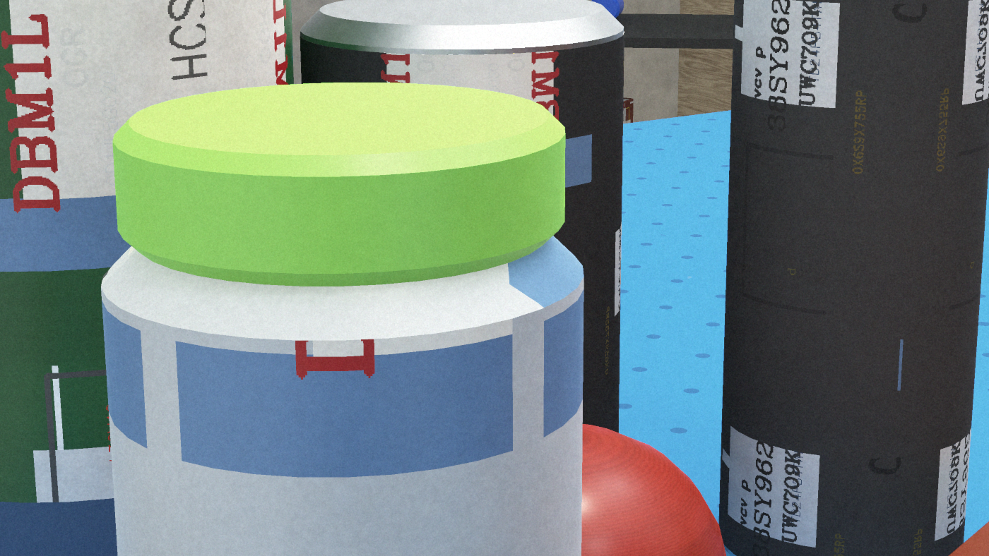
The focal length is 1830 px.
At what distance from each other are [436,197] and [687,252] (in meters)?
0.47

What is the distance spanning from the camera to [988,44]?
36.1 cm

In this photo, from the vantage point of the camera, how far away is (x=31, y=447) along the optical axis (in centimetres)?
33.0

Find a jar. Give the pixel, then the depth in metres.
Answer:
(344, 326), 0.203 metres

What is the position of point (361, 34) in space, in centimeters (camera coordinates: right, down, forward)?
(-2.5, -4.7, 34.9)

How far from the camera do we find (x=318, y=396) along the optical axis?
0.20 m

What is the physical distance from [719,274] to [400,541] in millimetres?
442

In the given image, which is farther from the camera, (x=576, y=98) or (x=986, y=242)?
(x=986, y=242)

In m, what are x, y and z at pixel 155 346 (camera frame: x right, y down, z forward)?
(-0.039, 0.008, 0.211)

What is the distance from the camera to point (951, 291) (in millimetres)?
368

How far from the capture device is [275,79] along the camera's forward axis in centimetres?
34.5

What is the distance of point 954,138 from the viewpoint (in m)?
0.36

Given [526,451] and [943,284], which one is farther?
[943,284]

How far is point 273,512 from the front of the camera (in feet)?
0.68

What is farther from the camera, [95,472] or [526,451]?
[95,472]

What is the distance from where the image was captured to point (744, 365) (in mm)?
383

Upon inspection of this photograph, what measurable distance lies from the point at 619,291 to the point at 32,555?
129 mm
